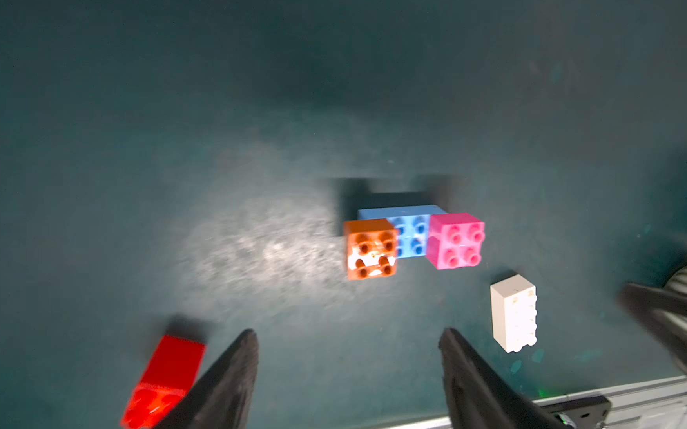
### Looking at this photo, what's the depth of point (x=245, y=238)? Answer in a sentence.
In camera coordinates, point (x=245, y=238) has a depth of 0.188 metres.

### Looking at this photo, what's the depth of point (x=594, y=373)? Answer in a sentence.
In camera coordinates, point (x=594, y=373) has a depth of 0.320 metres.

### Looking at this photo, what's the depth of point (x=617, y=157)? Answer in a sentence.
In camera coordinates, point (x=617, y=157) has a depth of 0.225 metres.

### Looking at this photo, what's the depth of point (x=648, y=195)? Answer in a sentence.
In camera coordinates, point (x=648, y=195) has a depth of 0.246 metres.

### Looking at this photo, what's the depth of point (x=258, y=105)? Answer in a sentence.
In camera coordinates, point (x=258, y=105) has a depth of 0.162 metres.

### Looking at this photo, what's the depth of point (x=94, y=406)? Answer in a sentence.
In camera coordinates, point (x=94, y=406) has a depth of 0.209 metres.

